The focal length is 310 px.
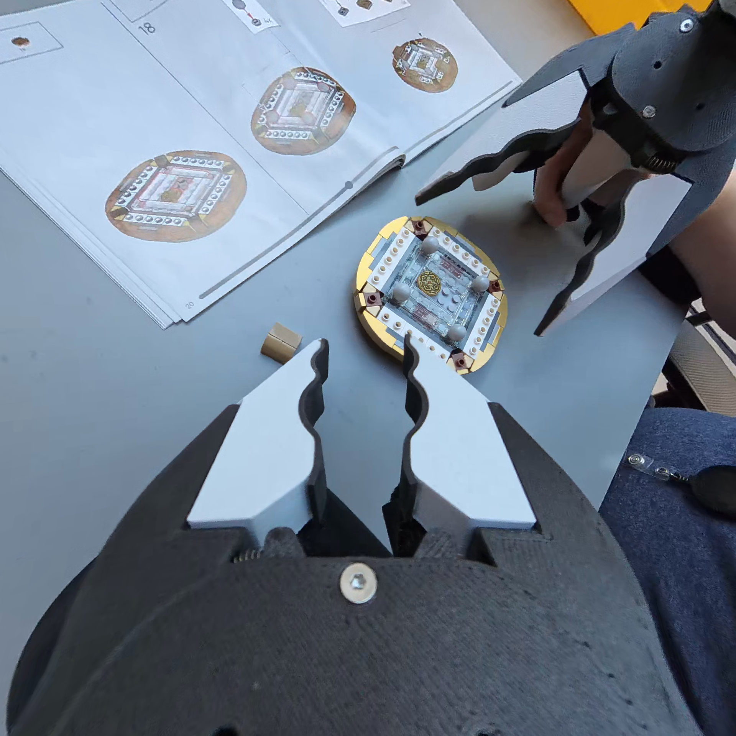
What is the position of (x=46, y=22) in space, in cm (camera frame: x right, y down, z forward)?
(-17.1, -18.3, 16.4)

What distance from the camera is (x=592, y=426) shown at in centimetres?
23.0

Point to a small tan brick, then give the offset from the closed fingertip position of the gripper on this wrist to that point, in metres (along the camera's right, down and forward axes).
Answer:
(281,342), offset (-0.044, 0.001, 0.007)

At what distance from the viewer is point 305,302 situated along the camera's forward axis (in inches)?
7.04

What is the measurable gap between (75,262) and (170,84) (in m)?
0.121

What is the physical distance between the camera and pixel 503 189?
0.257m

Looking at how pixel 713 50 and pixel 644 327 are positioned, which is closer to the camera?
pixel 713 50

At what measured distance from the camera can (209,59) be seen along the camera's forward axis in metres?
0.183

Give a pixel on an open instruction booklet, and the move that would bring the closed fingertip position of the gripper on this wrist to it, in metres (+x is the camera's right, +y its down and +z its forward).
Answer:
[207,131], offset (-0.093, -0.123, 0.027)

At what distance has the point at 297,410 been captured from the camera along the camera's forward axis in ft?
0.299

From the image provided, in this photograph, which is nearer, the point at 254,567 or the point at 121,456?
the point at 254,567

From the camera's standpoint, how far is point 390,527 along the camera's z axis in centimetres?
16.5

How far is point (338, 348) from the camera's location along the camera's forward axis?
0.586ft

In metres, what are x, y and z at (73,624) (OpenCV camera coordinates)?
(-0.047, 0.041, 0.049)

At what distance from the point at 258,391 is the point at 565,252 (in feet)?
0.936

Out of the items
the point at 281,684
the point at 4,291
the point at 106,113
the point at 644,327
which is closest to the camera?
the point at 281,684

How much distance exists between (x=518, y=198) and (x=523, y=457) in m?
0.264

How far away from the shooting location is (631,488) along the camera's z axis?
220mm

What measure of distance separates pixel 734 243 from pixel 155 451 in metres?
0.431

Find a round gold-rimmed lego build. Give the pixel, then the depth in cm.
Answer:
(431,294), 18.5 cm
